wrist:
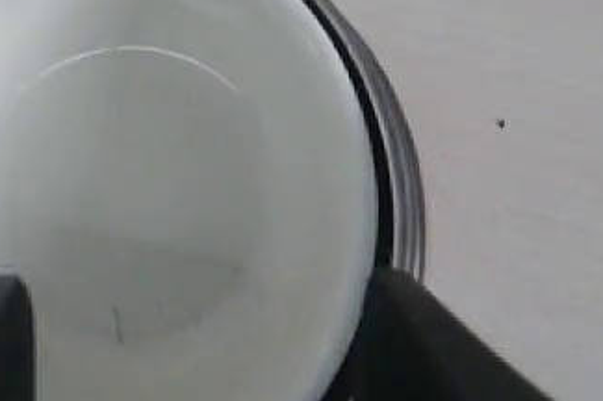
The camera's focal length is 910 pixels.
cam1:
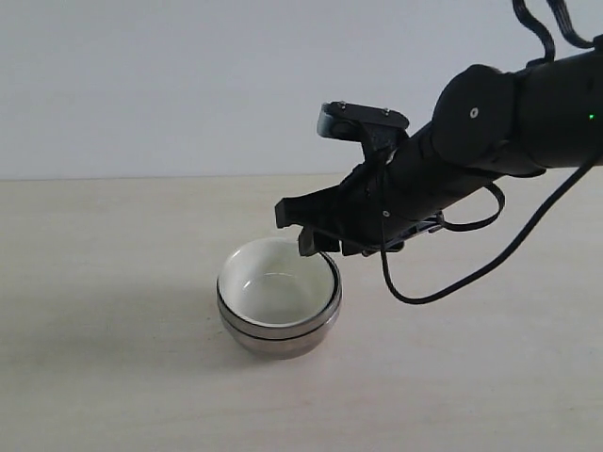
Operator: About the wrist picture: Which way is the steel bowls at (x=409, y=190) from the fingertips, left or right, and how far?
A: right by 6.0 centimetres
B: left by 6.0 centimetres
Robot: A
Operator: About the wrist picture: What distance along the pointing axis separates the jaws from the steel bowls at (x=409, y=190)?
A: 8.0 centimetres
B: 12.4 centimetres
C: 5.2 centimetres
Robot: B
